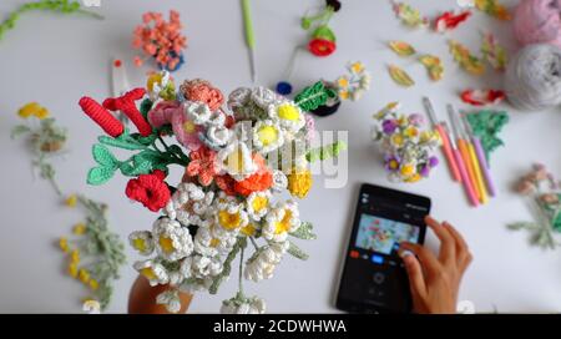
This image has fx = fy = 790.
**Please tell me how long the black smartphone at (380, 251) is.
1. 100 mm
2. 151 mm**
2. 151 mm

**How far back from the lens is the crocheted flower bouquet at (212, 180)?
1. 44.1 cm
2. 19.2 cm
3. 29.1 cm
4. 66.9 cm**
4. 66.9 cm

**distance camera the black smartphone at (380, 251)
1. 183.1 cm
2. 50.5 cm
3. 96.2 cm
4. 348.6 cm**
3. 96.2 cm

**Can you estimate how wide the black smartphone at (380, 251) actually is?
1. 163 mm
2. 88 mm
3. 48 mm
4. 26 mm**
2. 88 mm

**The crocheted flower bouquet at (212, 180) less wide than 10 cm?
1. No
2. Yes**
1. No

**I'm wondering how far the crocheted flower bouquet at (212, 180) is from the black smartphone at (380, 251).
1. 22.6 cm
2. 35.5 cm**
2. 35.5 cm

